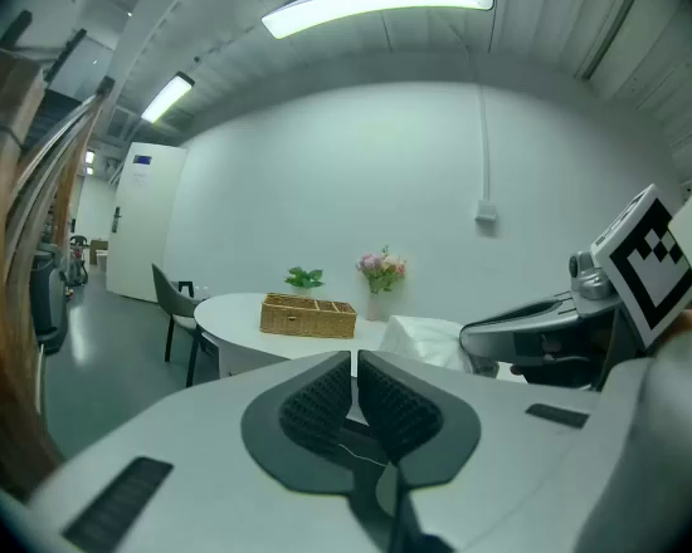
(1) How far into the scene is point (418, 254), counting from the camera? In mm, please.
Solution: 865 millimetres.
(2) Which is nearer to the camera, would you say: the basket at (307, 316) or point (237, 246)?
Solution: The basket at (307, 316).
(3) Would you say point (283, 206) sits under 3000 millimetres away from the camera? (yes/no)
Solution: Yes.
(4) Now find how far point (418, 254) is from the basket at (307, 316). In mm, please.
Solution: 586 millimetres.
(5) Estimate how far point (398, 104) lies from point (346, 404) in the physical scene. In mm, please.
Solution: 1351 millimetres.
